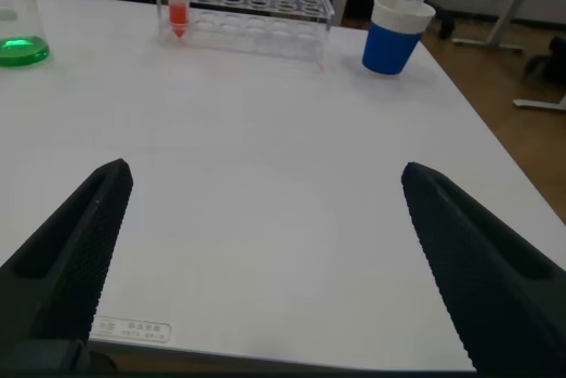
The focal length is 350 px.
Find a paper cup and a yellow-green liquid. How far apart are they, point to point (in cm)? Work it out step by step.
Paper cup: pixel (398, 27), depth ≈ 44.2 cm
Yellow-green liquid: pixel (16, 50), depth ≈ 41.2 cm
Difference across the image ≈ 46.7 cm
Depth difference = 44.2 - 41.2 = 3.0 cm
Total distance = √(difference across the image² + depth difference²) = √(46.7² + 3.0²) = 46.8 cm
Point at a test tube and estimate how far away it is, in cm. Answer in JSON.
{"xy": [180, 15], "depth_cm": 48.5}
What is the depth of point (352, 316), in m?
0.23
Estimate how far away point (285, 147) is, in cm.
35.9
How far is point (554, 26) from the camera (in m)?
3.13
